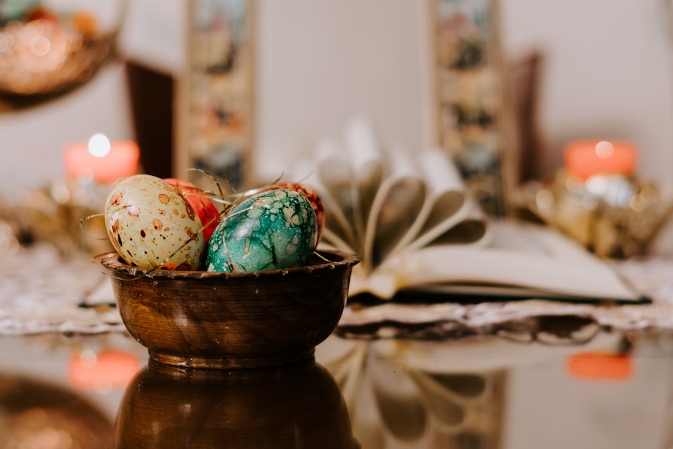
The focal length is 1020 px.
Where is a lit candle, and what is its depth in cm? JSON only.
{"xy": [101, 159], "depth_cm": 94.3}
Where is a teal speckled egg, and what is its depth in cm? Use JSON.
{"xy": [265, 233], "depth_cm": 49.2}
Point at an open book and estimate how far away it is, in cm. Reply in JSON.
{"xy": [440, 231], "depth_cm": 66.5}
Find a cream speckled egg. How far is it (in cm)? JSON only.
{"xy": [153, 225], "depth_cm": 49.3}
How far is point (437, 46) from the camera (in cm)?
105.3
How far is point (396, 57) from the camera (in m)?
1.074
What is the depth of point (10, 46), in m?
1.012
